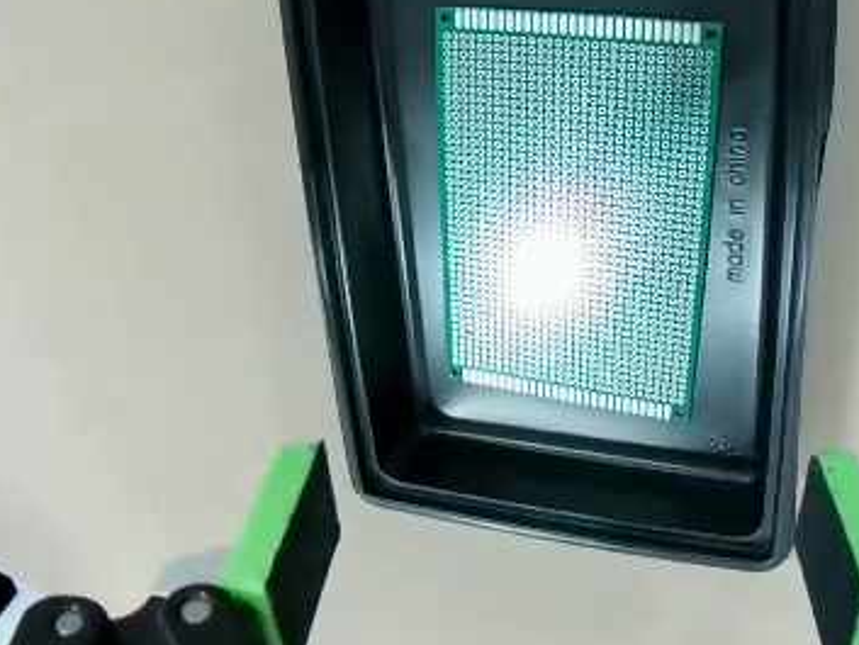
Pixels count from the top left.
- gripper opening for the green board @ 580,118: 7.8 cm
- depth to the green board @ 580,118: 23.7 cm
